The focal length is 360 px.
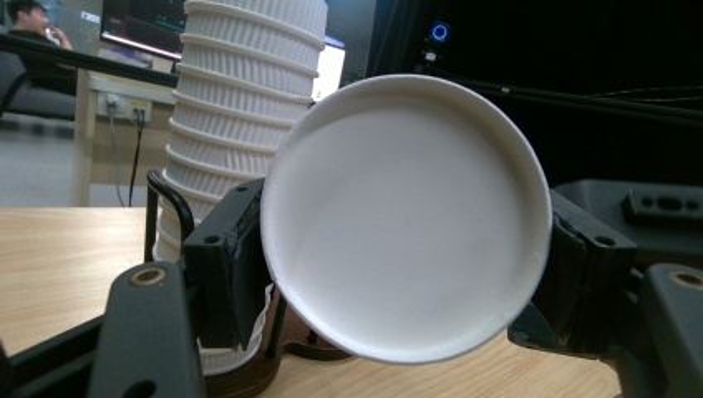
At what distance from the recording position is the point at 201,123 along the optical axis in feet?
0.614

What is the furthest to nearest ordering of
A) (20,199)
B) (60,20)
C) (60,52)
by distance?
(60,20) → (20,199) → (60,52)

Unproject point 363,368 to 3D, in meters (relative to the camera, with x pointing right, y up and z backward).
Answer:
(0.010, -0.134, -0.284)

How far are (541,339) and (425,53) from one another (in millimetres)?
1573

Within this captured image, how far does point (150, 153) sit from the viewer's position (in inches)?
56.18

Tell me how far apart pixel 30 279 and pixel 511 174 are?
362 mm

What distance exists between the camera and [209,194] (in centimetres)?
19.0

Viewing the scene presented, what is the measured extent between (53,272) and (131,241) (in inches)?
3.30

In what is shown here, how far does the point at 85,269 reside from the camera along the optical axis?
0.313 metres

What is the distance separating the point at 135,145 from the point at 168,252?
1.408 metres

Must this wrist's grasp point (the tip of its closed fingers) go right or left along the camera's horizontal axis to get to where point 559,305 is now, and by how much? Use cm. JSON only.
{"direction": "right", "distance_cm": 3.6}

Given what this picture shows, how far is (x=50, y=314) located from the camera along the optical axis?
0.837ft

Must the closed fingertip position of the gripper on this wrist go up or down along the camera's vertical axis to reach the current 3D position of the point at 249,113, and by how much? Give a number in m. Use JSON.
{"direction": "up", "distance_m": 0.046}

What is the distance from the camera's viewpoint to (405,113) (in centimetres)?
8.7

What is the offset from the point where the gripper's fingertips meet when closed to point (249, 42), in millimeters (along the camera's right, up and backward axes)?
(-60, 79, -65)

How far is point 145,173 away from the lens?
143.5 cm

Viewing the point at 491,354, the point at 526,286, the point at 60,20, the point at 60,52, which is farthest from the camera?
the point at 60,20

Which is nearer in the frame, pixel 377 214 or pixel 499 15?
pixel 377 214

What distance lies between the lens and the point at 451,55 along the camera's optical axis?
4.844 feet

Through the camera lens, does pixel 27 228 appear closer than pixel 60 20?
Yes

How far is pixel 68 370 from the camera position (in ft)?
0.199

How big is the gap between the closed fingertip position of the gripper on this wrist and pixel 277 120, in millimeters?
103

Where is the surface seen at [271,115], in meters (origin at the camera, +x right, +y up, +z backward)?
(-0.043, 0.044, -0.190)

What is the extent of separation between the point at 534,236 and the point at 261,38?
155 mm

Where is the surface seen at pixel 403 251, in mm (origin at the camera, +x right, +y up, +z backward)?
(12, -12, -86)

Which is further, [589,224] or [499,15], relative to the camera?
[499,15]

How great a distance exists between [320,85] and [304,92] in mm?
2241
